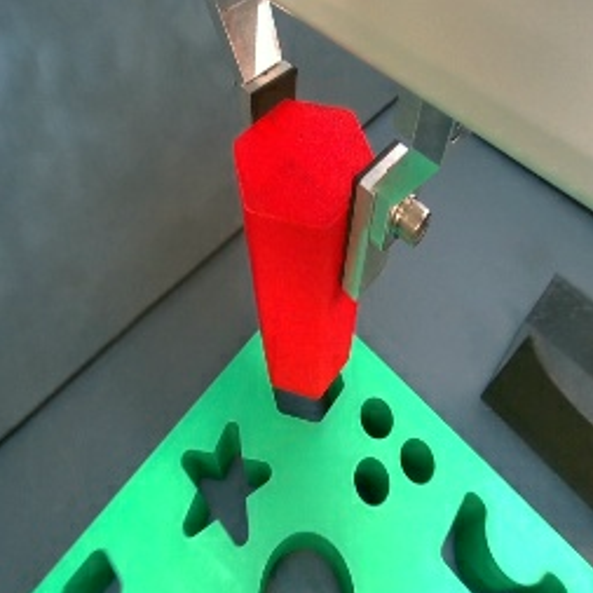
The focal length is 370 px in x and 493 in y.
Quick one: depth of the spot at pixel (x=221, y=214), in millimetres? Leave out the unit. 367
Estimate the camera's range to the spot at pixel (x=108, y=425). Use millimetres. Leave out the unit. 286
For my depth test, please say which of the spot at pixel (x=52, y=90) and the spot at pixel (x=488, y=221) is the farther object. spot at pixel (x=488, y=221)
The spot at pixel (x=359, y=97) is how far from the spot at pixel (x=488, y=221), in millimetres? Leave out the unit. 201
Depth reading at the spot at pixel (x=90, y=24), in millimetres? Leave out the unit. 289
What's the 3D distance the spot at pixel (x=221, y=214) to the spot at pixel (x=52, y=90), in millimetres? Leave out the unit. 156
